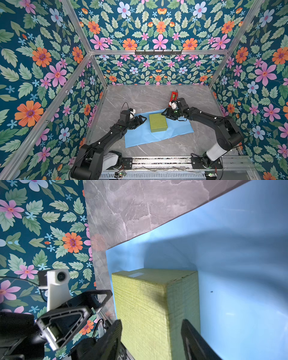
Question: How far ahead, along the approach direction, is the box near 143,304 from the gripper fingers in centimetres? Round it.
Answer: 3 cm

